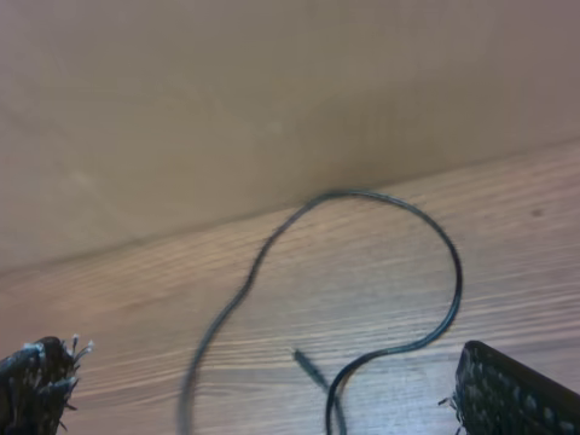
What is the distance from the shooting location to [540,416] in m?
0.07

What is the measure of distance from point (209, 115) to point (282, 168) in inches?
3.56

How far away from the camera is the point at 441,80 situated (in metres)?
0.31

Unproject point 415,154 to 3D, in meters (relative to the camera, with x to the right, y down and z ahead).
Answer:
(0.117, -0.060, 0.376)

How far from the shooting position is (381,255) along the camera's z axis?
1.187 ft

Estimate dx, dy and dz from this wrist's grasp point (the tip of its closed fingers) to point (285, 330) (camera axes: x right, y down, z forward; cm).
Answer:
(0.1, 6.5, 25.1)

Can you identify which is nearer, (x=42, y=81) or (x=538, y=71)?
(x=42, y=81)

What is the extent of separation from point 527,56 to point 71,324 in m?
0.49

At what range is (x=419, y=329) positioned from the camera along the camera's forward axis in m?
0.32

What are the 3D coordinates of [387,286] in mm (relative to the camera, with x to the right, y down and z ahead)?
(84, 60, 344)

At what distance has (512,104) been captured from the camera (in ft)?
1.11

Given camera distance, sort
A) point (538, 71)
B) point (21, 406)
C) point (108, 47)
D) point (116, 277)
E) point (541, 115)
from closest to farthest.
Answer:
point (21, 406) → point (108, 47) → point (538, 71) → point (541, 115) → point (116, 277)

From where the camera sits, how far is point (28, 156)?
329 mm

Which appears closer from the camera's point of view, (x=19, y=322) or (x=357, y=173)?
(x=357, y=173)

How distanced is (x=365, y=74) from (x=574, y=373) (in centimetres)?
25.7

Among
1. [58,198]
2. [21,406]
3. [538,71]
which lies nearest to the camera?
[21,406]

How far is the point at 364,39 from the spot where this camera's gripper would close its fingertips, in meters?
0.25

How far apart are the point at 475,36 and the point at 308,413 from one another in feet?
1.00

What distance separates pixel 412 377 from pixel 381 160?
0.19 meters

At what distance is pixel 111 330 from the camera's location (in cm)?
39.2

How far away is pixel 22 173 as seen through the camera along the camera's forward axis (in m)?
0.34

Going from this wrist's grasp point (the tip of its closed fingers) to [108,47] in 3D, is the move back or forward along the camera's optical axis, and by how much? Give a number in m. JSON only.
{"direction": "forward", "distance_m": 0.165}

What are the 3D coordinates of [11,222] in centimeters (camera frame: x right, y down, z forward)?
(-29.7, 0.6, 40.0)

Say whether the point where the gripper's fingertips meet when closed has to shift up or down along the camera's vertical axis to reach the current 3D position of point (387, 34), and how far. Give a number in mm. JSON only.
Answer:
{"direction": "up", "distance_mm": 162}

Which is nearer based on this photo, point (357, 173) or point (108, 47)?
point (108, 47)

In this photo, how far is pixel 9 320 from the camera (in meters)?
0.43

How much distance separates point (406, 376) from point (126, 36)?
0.32 metres
